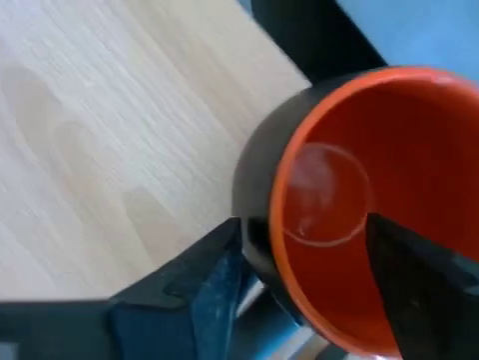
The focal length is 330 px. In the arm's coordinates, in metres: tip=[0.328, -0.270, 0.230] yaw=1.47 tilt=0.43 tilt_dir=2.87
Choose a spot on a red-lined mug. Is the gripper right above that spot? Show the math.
Red-lined mug: pixel (392, 143)
Spot straight below the gripper: (278, 220)
Gap right in the picture: about 0.050 m
Gap up in the picture: about 0.039 m
Picture right, in the arm's axes = (cos(yaw), sin(yaw)) = (cos(1.47), sin(1.47)) = (0.101, 0.995)
Picture up, in the arm's axes = (-sin(yaw), cos(yaw)) = (-0.995, 0.101)
Move = gap right * picture right + gap up * picture up = 0.050 * (0.101, 0.995) + 0.039 * (-0.995, 0.101) = (-0.034, 0.054) m
Goal = tip + move = (0.328, -0.270) + (-0.034, 0.054) = (0.294, -0.216) m
Length of the move = sqrt((-0.034)^2 + 0.054^2) = 0.064 m
Lined up (within 0.02 m)? 0.064 >= 0.02, so no
